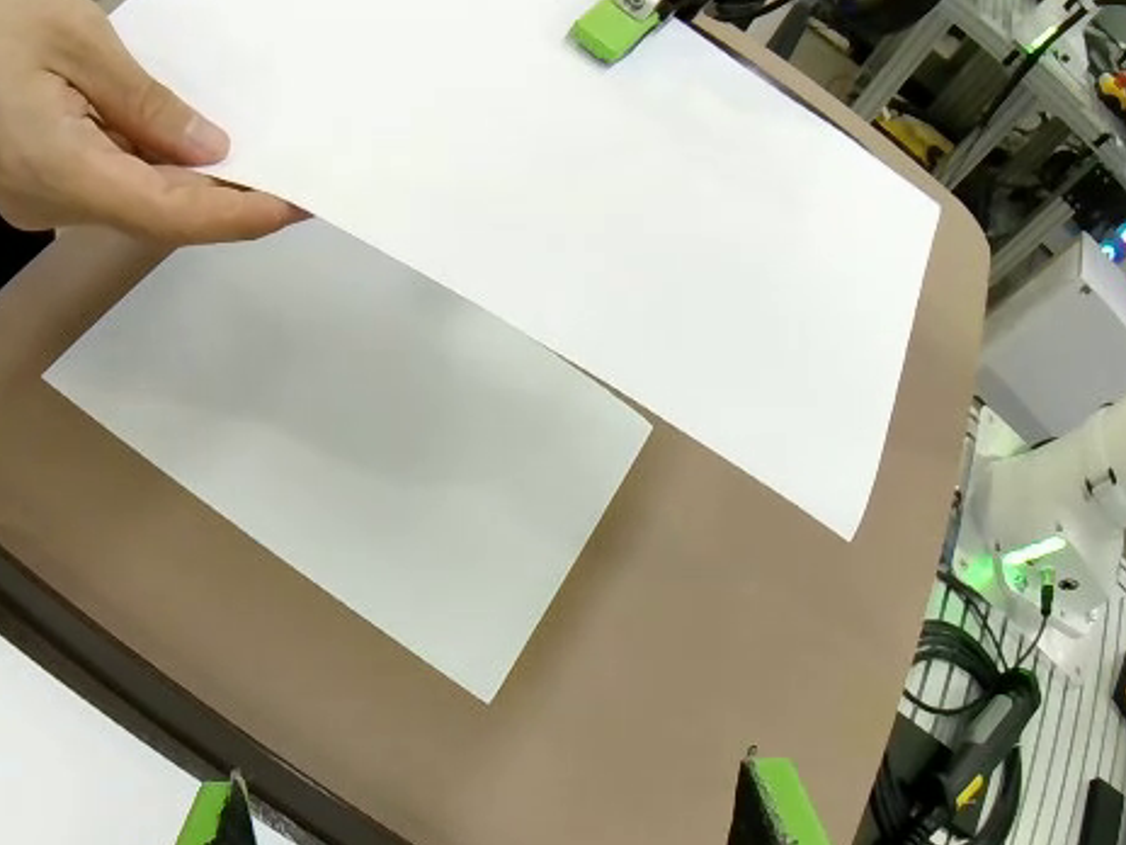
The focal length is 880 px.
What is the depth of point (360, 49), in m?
0.307
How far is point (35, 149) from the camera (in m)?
0.235
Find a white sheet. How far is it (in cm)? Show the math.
Pixel: (408, 450)
Endpoints: (155, 271), (572, 565)
Apparent size = sqrt((572 - 155)^2 + (565 - 271)^2) = 510 px
Physical size: about 29.6 cm
Depth = focal length * physical size / apparent size = 880 * 29.6 / 510 = 51.1 cm
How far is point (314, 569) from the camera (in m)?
0.445
